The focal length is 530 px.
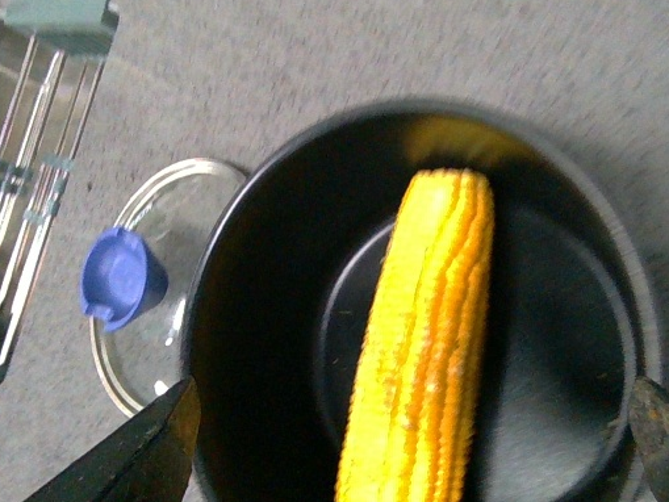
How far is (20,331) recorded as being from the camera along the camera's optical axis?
443 millimetres

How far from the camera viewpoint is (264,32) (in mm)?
345

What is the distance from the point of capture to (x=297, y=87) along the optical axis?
320 millimetres

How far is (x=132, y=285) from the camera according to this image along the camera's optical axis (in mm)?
287

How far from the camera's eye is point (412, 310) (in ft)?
0.663

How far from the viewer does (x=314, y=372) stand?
0.259 metres

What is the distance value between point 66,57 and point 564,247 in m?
0.514

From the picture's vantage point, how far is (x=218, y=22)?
0.374 meters

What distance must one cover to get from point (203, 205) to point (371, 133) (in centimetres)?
18.5

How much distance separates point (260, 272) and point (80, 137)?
0.334 metres

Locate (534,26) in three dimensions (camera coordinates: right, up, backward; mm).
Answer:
(94, 105, -245)

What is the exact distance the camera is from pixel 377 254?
25.4cm

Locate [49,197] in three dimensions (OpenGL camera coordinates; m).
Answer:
(-0.273, 0.051, -0.515)

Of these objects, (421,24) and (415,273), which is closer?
(415,273)

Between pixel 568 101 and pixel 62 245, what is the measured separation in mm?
388

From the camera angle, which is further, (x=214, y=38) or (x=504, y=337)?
(x=214, y=38)

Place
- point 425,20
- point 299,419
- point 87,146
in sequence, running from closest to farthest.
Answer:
point 299,419, point 425,20, point 87,146

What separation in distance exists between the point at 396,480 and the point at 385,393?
3.2 centimetres

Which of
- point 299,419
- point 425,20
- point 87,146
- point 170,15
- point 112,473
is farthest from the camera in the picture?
point 87,146

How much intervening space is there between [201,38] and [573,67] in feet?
0.851

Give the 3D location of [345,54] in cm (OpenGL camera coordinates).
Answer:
(0.6, 11.3, -30.6)

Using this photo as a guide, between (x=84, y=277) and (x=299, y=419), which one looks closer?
(x=299, y=419)

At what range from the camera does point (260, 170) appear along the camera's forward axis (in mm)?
197
